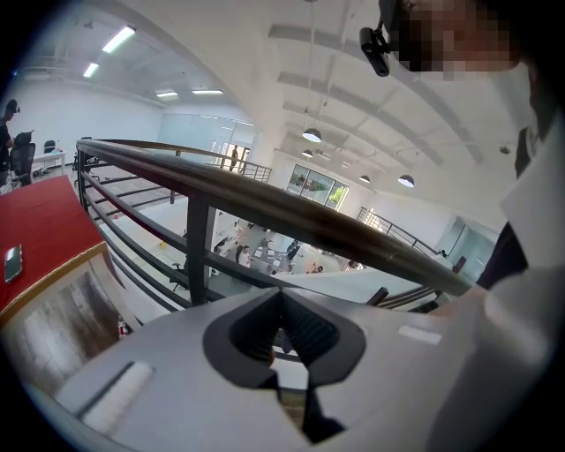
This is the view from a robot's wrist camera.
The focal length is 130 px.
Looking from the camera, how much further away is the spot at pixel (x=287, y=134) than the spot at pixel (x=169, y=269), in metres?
5.60
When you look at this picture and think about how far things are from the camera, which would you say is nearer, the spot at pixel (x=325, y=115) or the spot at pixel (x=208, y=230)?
spot at pixel (x=208, y=230)
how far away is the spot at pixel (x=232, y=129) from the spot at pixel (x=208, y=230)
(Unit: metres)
5.29
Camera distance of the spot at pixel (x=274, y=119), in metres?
3.90
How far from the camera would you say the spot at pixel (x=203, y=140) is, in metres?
4.14
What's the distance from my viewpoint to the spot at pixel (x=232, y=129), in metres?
3.98
